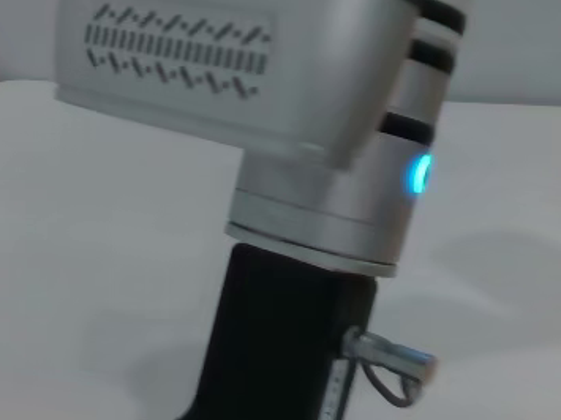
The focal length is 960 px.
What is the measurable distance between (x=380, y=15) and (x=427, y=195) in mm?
477

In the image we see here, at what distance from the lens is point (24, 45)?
89.6cm

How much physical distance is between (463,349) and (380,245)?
0.895ft

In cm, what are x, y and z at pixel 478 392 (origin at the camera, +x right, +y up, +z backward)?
(10.2, -9.6, -51.3)

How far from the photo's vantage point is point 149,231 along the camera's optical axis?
65.5 centimetres

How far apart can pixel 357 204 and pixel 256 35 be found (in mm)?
61

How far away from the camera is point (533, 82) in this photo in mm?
881

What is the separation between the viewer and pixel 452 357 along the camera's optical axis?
54.0 centimetres

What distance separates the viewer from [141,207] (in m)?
0.686

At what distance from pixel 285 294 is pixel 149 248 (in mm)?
351

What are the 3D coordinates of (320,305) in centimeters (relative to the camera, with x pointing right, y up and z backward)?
(1.2, -2.9, -29.1)

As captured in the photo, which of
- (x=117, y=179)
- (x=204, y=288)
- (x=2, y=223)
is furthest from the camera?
(x=117, y=179)

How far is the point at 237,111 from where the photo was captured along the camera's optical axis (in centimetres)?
26.0

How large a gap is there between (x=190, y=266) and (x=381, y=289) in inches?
4.78

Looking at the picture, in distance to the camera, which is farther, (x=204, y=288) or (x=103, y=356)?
(x=204, y=288)

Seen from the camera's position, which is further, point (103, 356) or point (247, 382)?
point (103, 356)

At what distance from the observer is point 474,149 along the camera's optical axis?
0.800 metres

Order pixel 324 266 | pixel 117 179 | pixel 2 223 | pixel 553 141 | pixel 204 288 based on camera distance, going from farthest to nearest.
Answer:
1. pixel 553 141
2. pixel 117 179
3. pixel 2 223
4. pixel 204 288
5. pixel 324 266

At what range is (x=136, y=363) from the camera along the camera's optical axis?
1.703 ft

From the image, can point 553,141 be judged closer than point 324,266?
No

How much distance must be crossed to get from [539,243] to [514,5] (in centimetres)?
27.0

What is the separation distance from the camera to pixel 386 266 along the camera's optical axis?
0.297 metres

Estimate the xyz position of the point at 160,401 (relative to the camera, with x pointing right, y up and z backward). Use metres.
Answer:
(-0.062, -0.099, -0.491)
